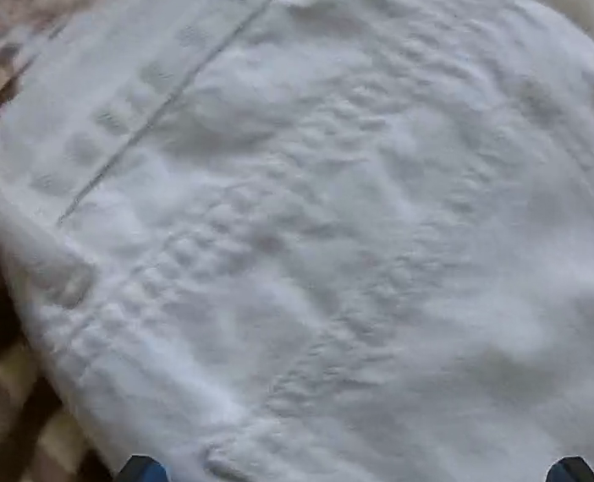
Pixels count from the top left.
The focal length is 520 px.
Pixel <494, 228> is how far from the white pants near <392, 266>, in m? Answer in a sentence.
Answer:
They're about 0.034 m apart.
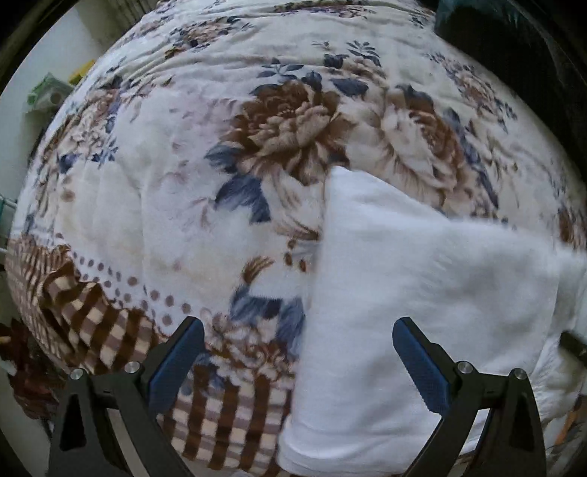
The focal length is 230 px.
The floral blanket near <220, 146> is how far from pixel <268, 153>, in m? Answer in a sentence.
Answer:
They're about 0.055 m apart.
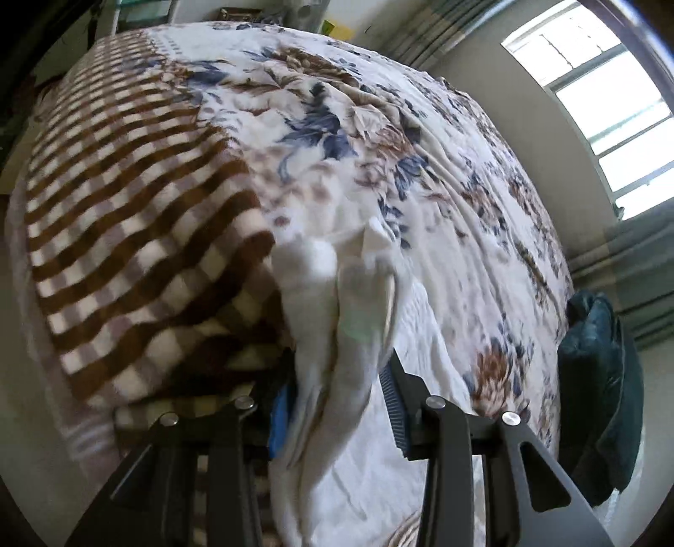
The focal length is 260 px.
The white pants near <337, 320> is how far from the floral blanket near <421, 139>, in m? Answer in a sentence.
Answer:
They're about 0.426 m apart.
